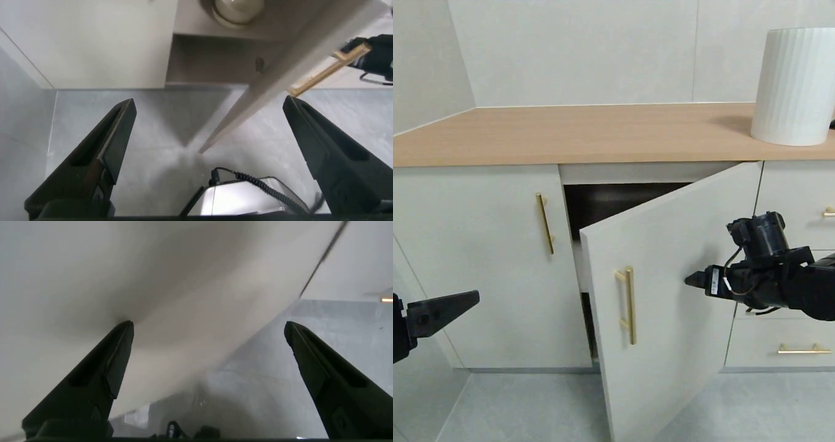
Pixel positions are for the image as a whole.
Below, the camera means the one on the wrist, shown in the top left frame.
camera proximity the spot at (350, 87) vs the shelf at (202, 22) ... the shelf at (202, 22)
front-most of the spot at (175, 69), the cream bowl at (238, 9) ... the cream bowl at (238, 9)
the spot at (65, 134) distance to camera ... 75.9 centimetres
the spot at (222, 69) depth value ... 87.2 centimetres
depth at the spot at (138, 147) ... 80.8 centimetres
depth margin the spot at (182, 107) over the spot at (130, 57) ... 31.0 centimetres
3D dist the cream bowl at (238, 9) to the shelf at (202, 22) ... 10.6 centimetres
